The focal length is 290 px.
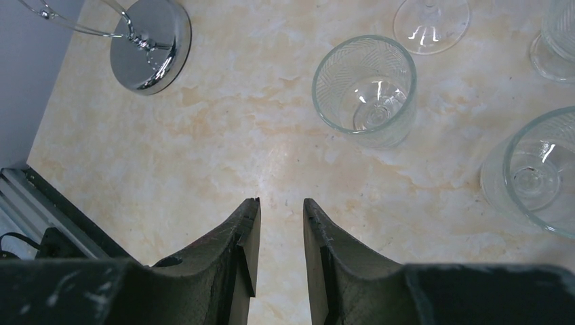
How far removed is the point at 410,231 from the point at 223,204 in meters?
0.213

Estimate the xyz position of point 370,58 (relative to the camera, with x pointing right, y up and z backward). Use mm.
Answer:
(58, 74, -204)

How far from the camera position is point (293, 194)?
325 mm

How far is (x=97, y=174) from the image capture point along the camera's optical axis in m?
0.464

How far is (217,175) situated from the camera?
369 millimetres

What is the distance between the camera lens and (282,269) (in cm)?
32.2

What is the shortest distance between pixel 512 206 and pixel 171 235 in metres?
0.369

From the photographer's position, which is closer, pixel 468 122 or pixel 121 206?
pixel 468 122

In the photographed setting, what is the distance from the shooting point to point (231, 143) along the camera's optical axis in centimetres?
36.5

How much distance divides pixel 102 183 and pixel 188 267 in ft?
1.551

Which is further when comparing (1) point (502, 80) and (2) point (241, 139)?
(2) point (241, 139)

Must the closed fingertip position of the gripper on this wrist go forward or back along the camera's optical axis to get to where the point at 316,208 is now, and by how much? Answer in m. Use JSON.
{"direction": "back", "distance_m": 0.023}

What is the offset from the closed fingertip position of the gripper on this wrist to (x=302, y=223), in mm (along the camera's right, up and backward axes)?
(19, -44, -169)

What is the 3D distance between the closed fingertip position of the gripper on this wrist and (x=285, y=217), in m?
0.182

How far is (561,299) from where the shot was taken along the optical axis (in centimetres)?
3.1

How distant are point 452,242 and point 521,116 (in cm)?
12.3

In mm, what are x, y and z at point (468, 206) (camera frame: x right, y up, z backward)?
(160, -37, -257)

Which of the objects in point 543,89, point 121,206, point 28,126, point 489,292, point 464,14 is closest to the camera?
point 489,292

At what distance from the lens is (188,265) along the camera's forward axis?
69 mm

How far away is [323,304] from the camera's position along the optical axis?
0.233 feet

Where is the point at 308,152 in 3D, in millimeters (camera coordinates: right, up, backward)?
(22, 14, -323)

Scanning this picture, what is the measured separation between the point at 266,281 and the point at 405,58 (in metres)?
0.264

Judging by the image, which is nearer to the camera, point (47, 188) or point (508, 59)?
point (508, 59)

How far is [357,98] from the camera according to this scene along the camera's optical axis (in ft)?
0.991

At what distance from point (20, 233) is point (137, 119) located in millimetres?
335

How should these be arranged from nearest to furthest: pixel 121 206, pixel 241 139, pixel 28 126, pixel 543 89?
pixel 543 89 → pixel 241 139 → pixel 121 206 → pixel 28 126

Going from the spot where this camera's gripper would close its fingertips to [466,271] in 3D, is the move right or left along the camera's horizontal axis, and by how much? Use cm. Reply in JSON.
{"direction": "right", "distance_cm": 2.5}
